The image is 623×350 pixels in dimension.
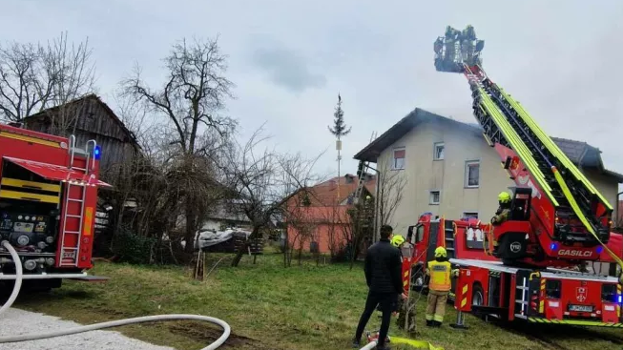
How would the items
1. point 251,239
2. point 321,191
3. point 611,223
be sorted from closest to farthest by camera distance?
point 611,223 < point 251,239 < point 321,191

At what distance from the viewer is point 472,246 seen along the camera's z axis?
11854 mm

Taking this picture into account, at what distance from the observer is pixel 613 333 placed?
30.6 feet

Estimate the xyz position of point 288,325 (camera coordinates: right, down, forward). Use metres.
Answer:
(-0.33, 2.26, 7.46)

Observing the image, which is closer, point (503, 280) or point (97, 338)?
point (97, 338)

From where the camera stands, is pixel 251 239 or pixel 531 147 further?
pixel 251 239

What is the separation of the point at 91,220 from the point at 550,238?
816 centimetres

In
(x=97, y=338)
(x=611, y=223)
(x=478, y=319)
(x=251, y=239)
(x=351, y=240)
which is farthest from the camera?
(x=351, y=240)

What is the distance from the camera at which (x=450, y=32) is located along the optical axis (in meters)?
16.0

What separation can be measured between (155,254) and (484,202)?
49.1 ft

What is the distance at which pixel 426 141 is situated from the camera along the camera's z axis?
86.7 feet

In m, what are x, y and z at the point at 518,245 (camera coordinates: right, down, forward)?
(3.82, 1.30, 8.91)

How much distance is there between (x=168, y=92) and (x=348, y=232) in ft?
35.5

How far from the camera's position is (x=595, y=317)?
315 inches

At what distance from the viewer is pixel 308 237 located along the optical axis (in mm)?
22113

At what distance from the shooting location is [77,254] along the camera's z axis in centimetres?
924

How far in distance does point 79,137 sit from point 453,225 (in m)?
19.2

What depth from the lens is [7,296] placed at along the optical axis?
9886mm

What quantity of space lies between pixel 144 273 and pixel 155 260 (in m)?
3.47

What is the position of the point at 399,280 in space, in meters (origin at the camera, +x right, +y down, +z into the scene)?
(1.12, 1.34, 6.22)

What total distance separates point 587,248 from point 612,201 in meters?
20.3

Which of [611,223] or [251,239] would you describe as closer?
[611,223]

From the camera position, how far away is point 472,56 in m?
15.5
